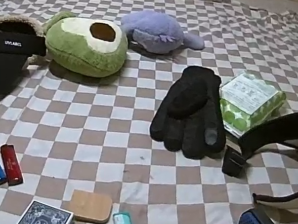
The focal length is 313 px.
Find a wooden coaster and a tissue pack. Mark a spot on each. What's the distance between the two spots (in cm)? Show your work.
Wooden coaster: at (92, 206), depth ~ 39.2 cm
Tissue pack: at (251, 99), depth ~ 53.4 cm
Gap across the image ~ 32.2 cm
Depth gap = 53.4 - 39.2 = 14.2 cm
Total distance = sqrt(gap across the image**2 + depth gap**2) = sqrt(32.2**2 + 14.2**2) = 35.2 cm
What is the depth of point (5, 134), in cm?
50.3
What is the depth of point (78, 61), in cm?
61.3
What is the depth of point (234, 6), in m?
1.103
